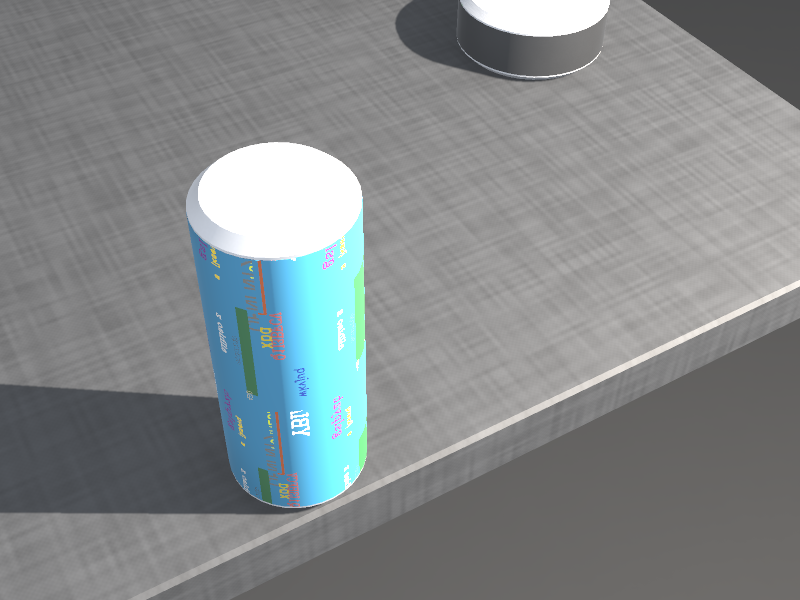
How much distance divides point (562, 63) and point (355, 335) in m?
0.30

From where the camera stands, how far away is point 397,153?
55.0cm

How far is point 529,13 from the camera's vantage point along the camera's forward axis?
0.58 meters

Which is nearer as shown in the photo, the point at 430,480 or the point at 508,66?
the point at 430,480

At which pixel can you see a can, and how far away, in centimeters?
[284, 317], 32.1 centimeters

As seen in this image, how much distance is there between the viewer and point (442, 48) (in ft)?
2.04

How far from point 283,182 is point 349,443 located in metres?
0.11

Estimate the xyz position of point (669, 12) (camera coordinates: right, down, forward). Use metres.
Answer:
(0.611, -0.651, 2.418)

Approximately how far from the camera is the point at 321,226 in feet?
1.01

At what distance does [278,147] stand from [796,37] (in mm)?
2274

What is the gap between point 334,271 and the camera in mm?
318

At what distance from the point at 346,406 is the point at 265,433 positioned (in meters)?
0.03

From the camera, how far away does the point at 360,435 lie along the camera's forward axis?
1.276ft

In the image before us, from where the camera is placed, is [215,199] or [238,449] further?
[238,449]

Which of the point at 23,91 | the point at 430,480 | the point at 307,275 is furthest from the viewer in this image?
the point at 23,91

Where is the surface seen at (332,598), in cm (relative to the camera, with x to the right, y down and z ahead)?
(-8.7, 38.6, 138.0)

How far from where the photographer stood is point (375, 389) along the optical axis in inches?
17.27

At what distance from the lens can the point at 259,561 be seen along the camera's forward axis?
1.298ft
